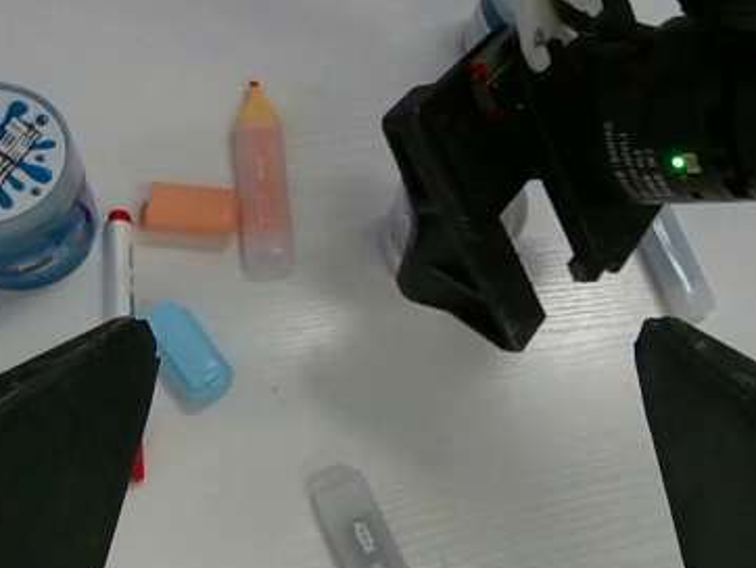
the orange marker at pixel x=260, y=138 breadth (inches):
1
